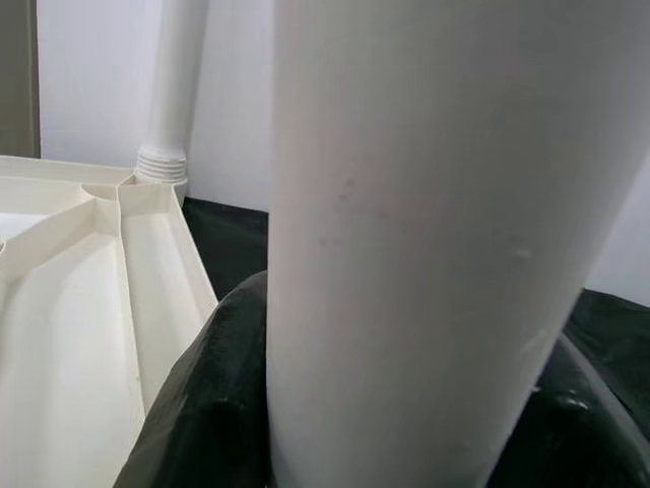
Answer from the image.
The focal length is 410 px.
How far is it from the leg at pixel x=427, y=225 over to point x=150, y=242? Roughly is fine.
=> 0.39 m or so.
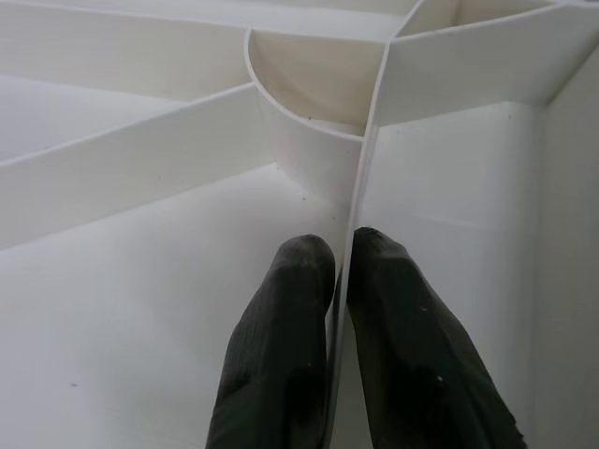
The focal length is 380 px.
How far is it from point x=468, y=140 over to point x=532, y=383? Roughly is fine.
=> 0.08 m or so.
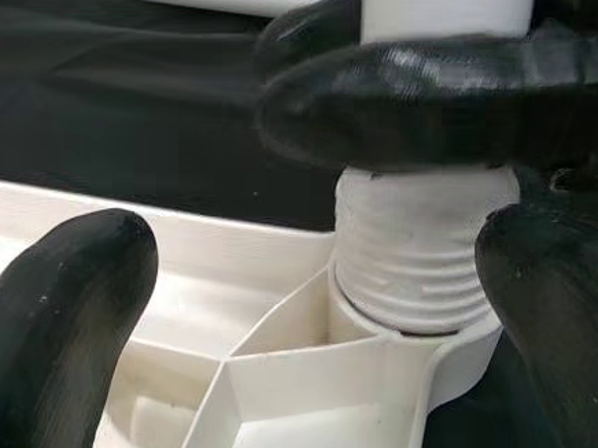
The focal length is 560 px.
How far is it from the corner socket at pixel x=403, y=340 over to point x=323, y=139? Roughly is fine.
=> 0.08 m or so.
